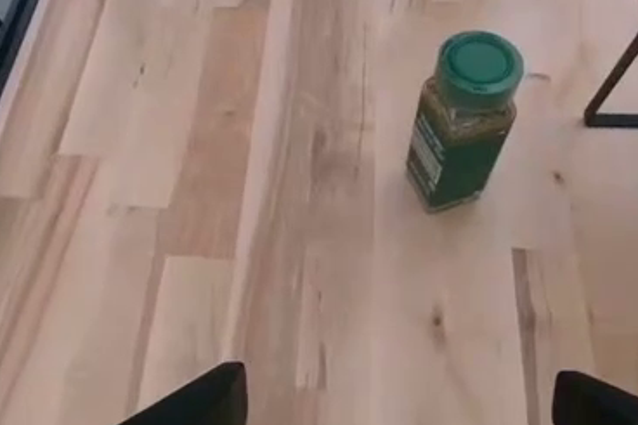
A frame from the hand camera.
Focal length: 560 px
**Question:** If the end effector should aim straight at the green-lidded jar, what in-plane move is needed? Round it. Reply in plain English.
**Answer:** Move 5 centimeters to the right and 5 centimeters up.

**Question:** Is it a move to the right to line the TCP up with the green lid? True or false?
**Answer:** true

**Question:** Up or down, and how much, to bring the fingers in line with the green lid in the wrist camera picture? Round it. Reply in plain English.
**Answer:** That's 6 centimeters up, gripper frame.

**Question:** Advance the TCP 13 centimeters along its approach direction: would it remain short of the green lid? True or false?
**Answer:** true

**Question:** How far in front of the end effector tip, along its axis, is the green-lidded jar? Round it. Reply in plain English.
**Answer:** 22 centimeters ahead.

